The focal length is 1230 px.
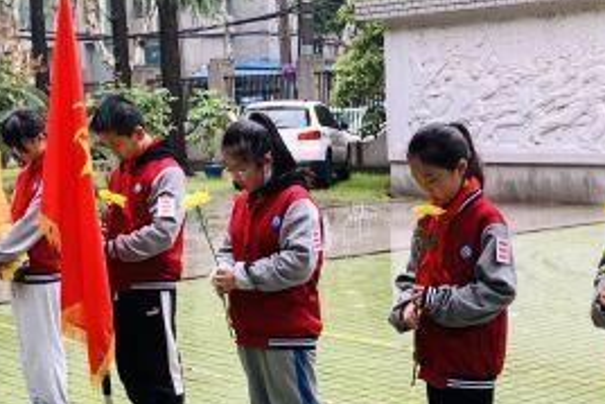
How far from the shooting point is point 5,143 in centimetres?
598

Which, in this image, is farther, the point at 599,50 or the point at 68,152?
the point at 599,50

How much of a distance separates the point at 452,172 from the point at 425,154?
0.10 metres

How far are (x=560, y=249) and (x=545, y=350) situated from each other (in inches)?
171

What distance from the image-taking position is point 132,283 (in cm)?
513

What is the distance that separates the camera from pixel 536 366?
22.3ft

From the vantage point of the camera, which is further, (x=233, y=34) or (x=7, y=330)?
(x=233, y=34)

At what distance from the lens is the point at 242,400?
637 centimetres

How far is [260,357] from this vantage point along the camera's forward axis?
4.47m

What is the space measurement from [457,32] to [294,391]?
12430 mm

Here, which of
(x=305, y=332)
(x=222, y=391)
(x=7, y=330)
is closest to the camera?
(x=305, y=332)

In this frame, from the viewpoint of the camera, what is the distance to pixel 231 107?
73.3ft

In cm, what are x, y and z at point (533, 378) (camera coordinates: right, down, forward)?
(125, 96, 654)

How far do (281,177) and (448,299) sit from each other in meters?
1.04

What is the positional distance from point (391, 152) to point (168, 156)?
1262cm

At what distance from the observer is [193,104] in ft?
75.7

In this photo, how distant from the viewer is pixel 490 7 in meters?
15.6

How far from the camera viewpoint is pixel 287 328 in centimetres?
439

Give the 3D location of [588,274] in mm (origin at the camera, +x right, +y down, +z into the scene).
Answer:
(2342, 593, 9888)

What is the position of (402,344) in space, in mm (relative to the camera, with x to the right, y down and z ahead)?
(621, 881, 7558)

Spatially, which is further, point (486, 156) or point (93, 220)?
point (486, 156)

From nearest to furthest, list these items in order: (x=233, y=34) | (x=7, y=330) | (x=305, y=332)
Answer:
1. (x=305, y=332)
2. (x=7, y=330)
3. (x=233, y=34)

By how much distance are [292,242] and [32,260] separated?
2012 mm
